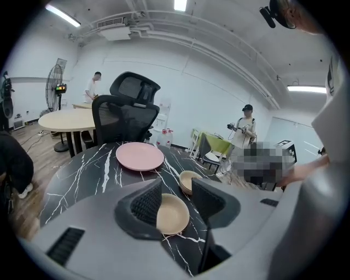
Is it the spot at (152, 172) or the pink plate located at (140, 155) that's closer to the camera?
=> spot at (152, 172)
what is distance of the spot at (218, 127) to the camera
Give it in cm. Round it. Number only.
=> 239
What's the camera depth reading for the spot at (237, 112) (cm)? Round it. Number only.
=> 227
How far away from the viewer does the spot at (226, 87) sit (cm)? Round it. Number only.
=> 201
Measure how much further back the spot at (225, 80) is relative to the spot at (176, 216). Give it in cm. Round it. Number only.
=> 175
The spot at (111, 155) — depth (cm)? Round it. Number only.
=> 36
